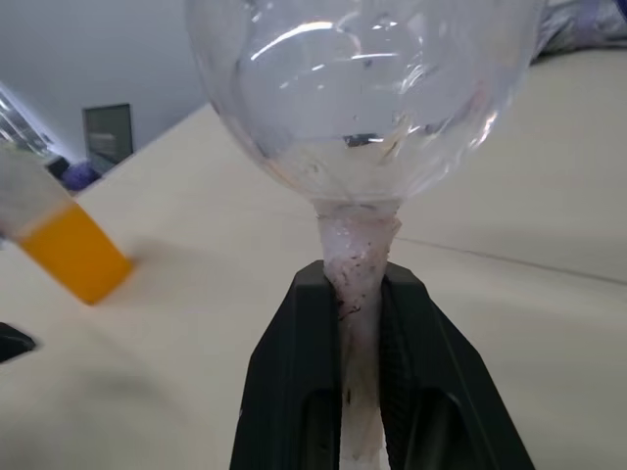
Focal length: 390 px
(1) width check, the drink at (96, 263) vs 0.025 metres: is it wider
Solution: Yes
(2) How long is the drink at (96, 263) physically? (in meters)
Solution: ~0.089 metres
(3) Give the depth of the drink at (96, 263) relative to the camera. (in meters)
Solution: ~0.363 metres
